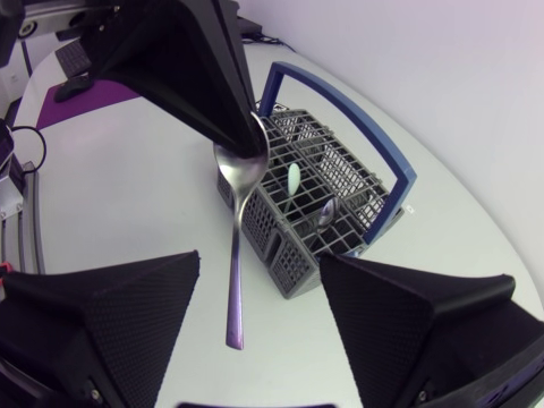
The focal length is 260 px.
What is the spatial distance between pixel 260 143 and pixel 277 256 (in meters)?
0.195

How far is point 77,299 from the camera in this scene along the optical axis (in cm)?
4.1

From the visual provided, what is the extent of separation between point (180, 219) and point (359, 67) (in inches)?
27.62

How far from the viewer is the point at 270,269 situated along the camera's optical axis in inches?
12.65

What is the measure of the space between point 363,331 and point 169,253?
0.997 ft

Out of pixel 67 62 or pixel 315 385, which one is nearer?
pixel 315 385

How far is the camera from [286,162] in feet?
1.013

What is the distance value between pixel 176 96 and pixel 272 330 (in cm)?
28.2

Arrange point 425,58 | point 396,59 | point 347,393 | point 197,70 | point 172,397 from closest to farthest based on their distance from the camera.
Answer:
point 197,70 < point 172,397 < point 347,393 < point 425,58 < point 396,59

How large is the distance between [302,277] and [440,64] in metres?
0.636

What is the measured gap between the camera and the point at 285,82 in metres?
0.679

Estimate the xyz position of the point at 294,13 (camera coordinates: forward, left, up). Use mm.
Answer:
(782, -92, 723)

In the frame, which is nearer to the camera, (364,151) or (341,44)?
(364,151)

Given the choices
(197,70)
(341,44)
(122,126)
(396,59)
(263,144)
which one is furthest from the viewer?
(341,44)

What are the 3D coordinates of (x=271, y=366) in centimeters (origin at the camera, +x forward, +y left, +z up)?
(26.2, -0.1, -19.3)

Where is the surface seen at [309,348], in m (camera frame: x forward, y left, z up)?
(0.284, -0.048, -0.181)

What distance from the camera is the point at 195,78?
0.305 ft

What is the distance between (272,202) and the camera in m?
0.256

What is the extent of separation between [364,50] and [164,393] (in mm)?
911

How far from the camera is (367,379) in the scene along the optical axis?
0.068m

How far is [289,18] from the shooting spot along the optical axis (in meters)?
0.813

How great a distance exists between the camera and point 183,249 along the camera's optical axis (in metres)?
0.332

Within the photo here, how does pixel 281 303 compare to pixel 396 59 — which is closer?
pixel 281 303
